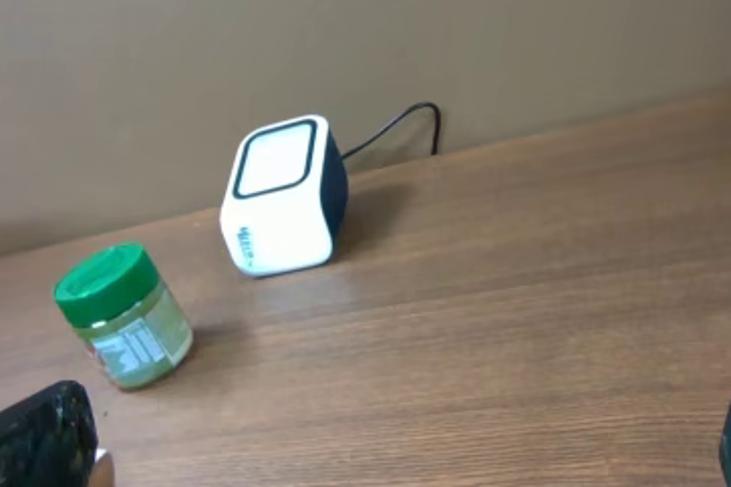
Where does the green-lidded jar sit laterally compared with the fingertips? 19 centimeters to the left
Give me the fingertip distance to the white barcode scanner. 44 centimeters
Determine the axial distance between the fingertips and the green-lidded jar. 28 centimeters
